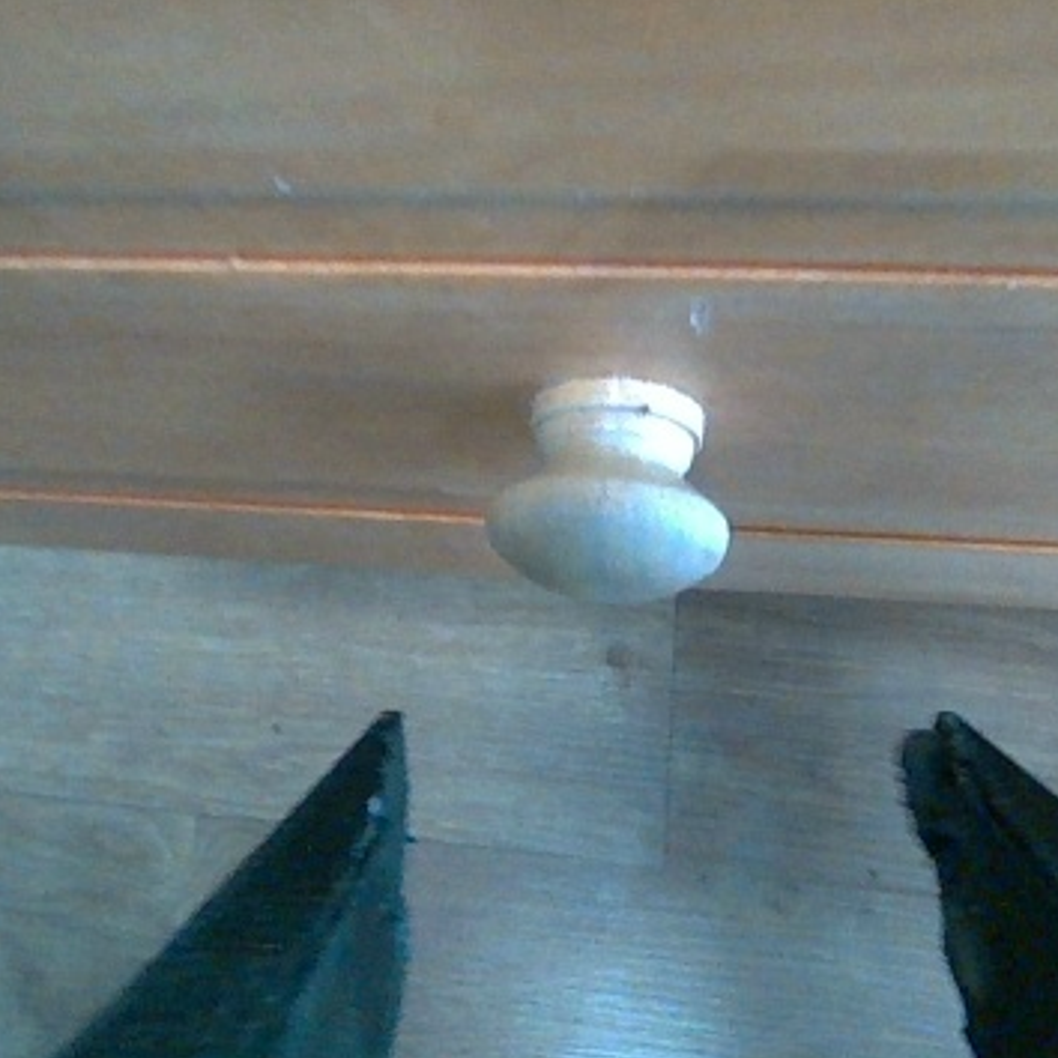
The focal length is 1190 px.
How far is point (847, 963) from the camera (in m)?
0.401
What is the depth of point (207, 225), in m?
0.102
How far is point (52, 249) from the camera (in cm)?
10.8
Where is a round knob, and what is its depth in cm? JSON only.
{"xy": [611, 527], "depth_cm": 9.7}
